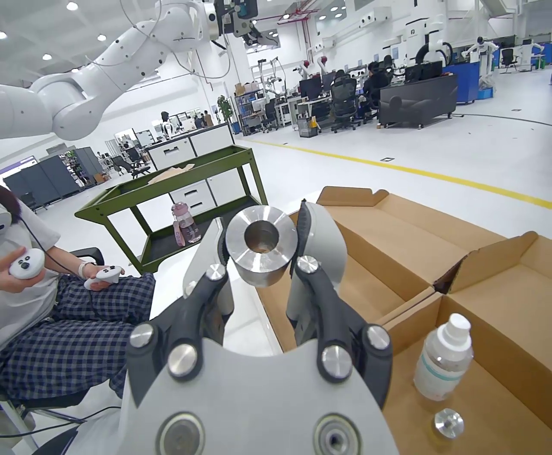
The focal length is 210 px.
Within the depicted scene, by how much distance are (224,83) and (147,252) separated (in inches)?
248.94

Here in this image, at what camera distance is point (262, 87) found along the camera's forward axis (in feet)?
18.400

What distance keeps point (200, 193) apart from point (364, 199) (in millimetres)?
1753

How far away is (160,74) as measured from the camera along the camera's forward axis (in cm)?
557.6

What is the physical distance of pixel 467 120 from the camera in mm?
2798

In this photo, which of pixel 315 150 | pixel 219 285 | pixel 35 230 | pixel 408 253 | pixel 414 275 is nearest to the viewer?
pixel 219 285

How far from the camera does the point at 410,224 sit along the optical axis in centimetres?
47.8

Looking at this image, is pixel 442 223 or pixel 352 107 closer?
pixel 442 223

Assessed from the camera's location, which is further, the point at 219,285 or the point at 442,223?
the point at 442,223

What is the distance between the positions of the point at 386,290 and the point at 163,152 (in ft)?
5.985

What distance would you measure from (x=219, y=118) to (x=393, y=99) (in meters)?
4.486

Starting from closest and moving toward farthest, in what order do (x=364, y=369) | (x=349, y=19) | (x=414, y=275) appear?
(x=364, y=369) < (x=414, y=275) < (x=349, y=19)

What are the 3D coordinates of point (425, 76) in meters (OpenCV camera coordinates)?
(2.375, -2.159, 2.826)

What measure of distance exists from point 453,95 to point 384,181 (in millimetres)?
2652

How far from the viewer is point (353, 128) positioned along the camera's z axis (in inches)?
159.33

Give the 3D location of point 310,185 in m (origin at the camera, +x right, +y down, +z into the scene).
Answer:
(0.473, -0.394, 2.267)

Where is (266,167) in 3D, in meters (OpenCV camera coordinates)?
(-0.011, -0.860, 3.323)

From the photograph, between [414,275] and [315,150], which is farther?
[315,150]

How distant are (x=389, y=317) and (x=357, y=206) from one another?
364 millimetres

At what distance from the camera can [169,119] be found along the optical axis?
18.545ft

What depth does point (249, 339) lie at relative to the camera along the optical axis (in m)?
0.351

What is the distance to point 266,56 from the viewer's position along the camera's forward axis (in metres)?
6.025

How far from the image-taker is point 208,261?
9.8 centimetres
